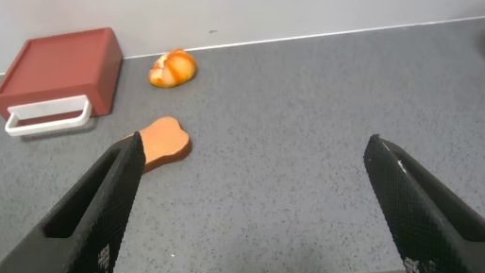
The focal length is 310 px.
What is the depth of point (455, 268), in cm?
7.1
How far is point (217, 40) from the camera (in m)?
0.728
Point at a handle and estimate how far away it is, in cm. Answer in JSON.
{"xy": [76, 103], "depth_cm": 57.1}
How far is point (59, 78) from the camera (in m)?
0.580
